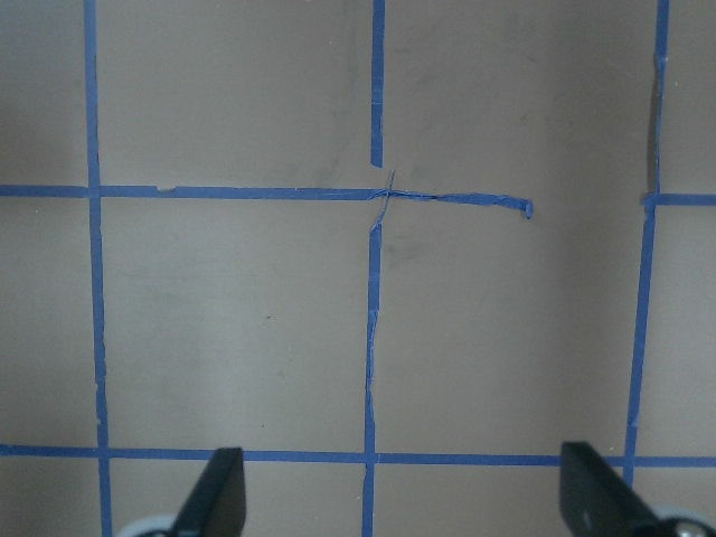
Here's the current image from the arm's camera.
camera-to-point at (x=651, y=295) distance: 45.2cm.
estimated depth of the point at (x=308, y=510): 47.7cm.
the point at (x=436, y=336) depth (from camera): 45.8cm.
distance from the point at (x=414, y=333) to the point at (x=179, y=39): 31.8cm.
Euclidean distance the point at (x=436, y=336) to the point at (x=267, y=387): 15.7cm.
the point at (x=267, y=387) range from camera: 46.4cm.
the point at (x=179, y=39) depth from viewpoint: 42.9cm.
